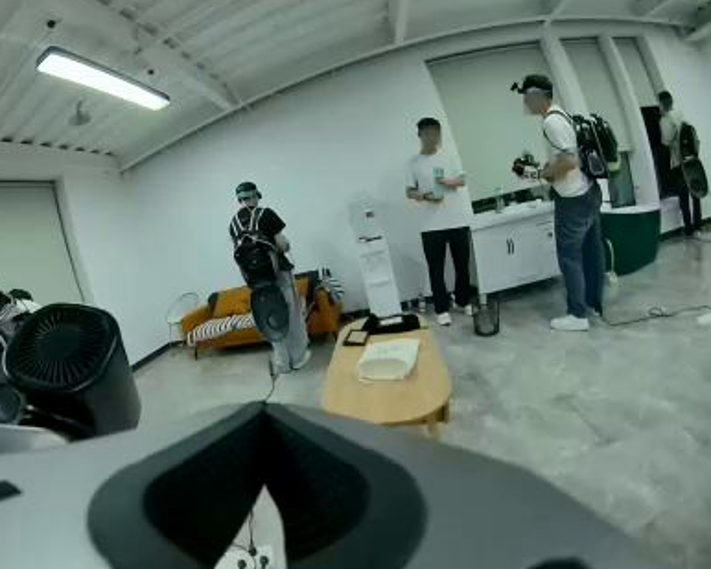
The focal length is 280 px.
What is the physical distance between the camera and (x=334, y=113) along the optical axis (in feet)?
8.426

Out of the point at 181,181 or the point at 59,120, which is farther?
the point at 181,181

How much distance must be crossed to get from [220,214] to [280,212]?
0.725 m

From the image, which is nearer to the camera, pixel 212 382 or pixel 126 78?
pixel 126 78

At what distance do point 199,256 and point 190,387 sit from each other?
61.48 inches

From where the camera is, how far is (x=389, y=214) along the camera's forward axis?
279.1 centimetres

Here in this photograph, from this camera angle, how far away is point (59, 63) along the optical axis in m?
0.684

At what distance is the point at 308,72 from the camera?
2340mm

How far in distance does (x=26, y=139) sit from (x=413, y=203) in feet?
12.857

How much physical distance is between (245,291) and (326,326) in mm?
1070

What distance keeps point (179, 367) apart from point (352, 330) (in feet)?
7.148

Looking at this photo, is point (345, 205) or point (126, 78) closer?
point (126, 78)

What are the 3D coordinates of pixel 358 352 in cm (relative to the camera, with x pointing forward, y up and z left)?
(134.1, -32.6, -2.0)

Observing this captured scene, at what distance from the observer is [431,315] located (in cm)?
268.2

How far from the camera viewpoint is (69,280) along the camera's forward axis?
1.911 meters

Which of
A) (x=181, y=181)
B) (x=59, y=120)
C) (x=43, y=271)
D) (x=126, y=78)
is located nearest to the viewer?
(x=126, y=78)

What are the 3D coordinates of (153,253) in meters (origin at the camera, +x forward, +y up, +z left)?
(2.881, 0.392, 2.518)

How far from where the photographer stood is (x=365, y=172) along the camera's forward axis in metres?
2.704

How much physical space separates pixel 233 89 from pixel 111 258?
7.799ft

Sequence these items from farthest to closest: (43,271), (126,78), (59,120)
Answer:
1. (43,271)
2. (59,120)
3. (126,78)

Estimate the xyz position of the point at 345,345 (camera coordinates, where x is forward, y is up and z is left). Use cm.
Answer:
(143.5, -31.3, 4.5)

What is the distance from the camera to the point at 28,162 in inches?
52.10

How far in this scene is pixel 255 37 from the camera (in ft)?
5.688
